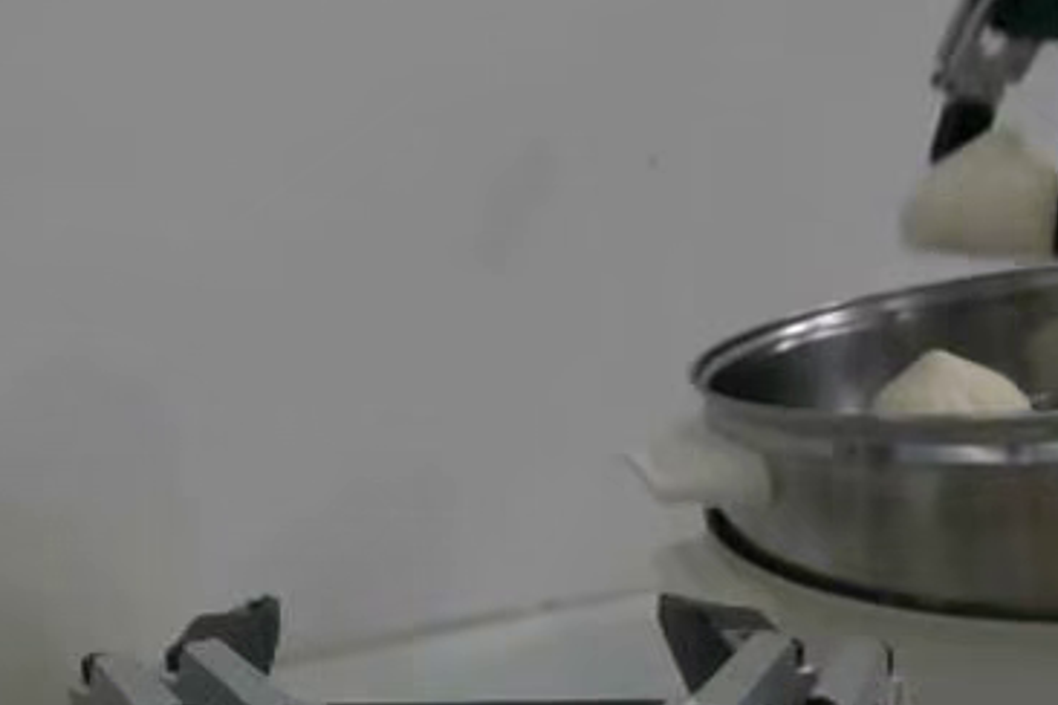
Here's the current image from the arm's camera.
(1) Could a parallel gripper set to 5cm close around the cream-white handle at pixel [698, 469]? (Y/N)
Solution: N.
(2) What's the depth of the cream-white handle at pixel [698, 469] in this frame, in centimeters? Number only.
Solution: 40.6
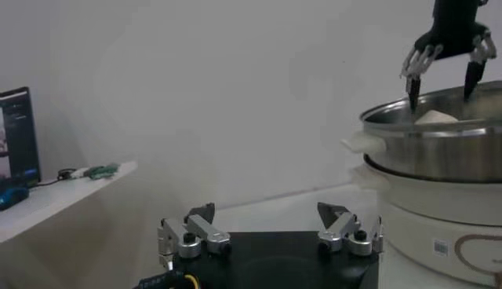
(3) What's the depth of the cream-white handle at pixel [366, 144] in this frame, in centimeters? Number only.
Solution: 38.0
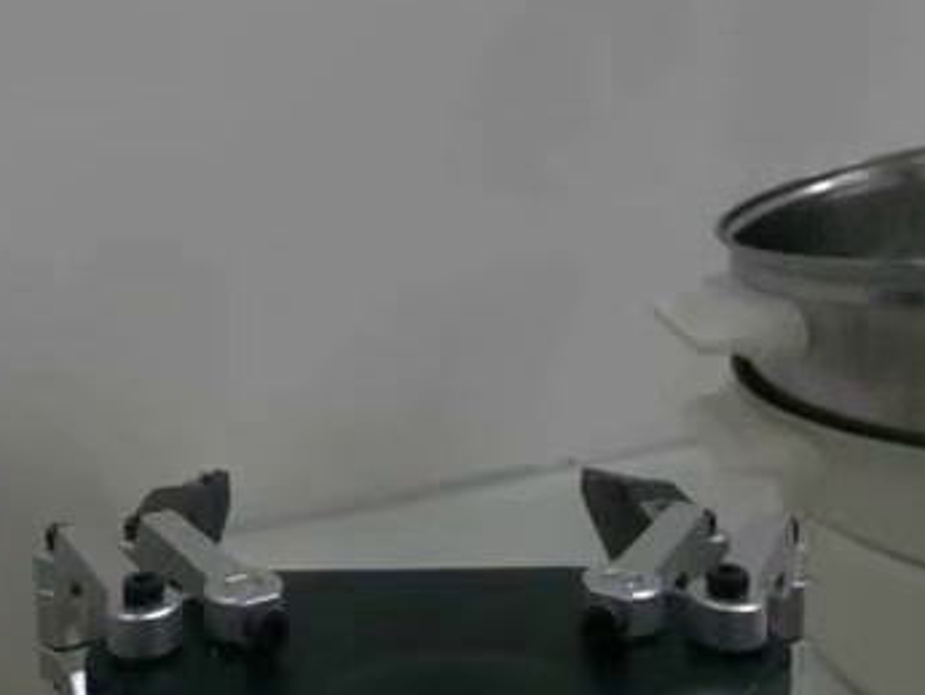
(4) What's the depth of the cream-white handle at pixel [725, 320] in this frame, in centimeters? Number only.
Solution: 39.2
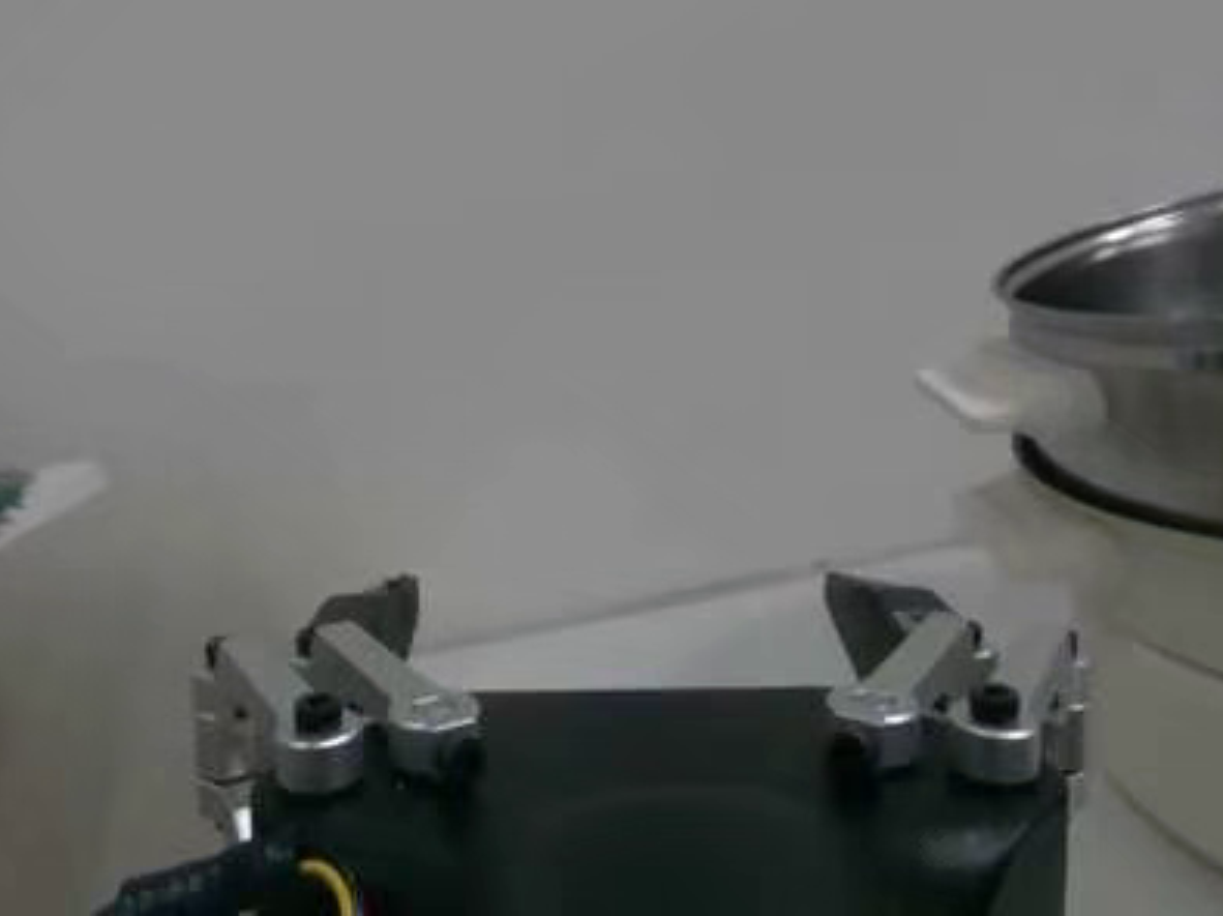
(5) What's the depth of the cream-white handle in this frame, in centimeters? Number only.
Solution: 38.2
